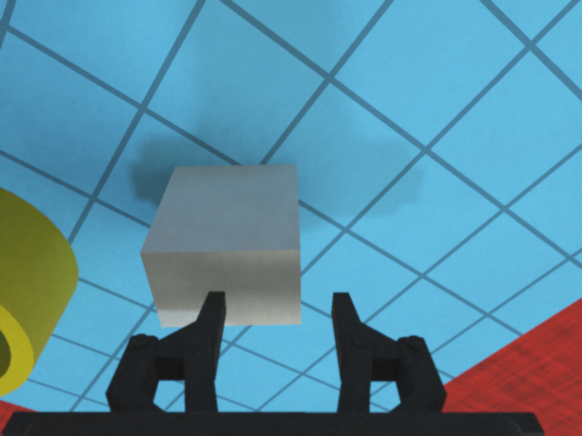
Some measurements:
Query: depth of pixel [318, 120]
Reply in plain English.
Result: Close to 16.9 centimetres.
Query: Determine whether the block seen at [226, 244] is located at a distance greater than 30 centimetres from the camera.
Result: Nope.
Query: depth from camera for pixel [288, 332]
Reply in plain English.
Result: Its depth is about 24.4 centimetres.
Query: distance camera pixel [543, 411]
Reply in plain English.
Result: Roughly 30.0 centimetres.
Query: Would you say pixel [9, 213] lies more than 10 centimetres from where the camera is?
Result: Yep.
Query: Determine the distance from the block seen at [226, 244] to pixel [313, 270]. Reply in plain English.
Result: They're about 8.5 centimetres apart.
